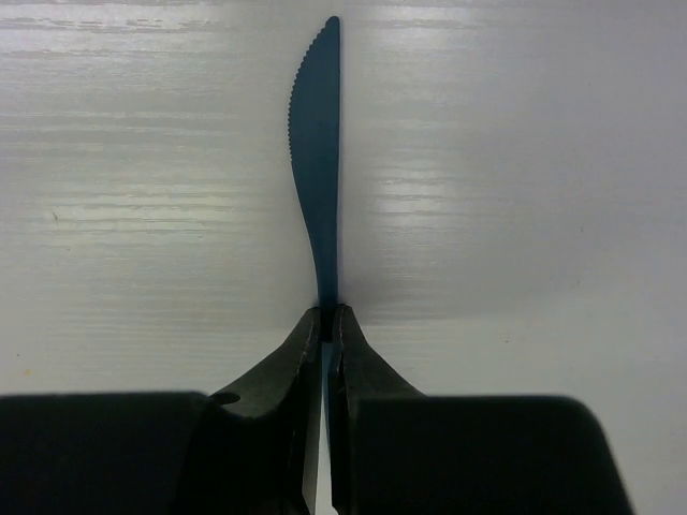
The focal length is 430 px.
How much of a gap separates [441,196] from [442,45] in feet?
0.14

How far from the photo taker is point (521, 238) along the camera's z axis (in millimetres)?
145

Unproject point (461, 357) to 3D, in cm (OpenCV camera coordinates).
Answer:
(4.7, 3.9, 17.2)

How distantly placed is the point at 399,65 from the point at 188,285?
9.8 centimetres

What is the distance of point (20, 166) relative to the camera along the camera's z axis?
123mm

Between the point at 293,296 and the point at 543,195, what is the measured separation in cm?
9.1

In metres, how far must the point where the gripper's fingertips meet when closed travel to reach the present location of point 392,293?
0.02

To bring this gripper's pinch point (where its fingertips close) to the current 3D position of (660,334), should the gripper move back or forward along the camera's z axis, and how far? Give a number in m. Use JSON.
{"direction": "forward", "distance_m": 0.023}

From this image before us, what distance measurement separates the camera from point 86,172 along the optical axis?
12.5cm

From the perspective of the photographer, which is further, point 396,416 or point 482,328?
point 482,328

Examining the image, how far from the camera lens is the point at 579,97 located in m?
0.12

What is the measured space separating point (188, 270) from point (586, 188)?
13.5 centimetres

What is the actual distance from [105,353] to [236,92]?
110 millimetres

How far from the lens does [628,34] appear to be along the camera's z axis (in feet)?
0.38

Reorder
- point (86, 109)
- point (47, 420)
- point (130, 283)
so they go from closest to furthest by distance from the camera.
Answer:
point (47, 420), point (86, 109), point (130, 283)

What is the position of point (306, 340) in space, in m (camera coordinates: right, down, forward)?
(-0.010, 0.020, 0.108)

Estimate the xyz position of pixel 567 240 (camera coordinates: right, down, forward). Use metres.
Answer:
(0.077, -0.007, 0.147)

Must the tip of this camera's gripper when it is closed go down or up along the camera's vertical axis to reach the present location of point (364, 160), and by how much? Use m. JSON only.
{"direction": "up", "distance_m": 0.049}

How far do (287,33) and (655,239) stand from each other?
141mm

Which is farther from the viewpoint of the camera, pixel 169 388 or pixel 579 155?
pixel 169 388

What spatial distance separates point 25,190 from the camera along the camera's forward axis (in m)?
0.13

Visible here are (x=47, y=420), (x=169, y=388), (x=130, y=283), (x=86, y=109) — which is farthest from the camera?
(x=169, y=388)

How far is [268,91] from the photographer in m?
0.12

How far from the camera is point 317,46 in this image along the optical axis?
0.11m

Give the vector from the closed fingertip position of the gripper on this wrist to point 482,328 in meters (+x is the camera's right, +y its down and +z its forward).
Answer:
(0.058, 0.007, 0.015)

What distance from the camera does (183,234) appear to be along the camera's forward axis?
5.39 inches

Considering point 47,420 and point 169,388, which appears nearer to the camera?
point 47,420
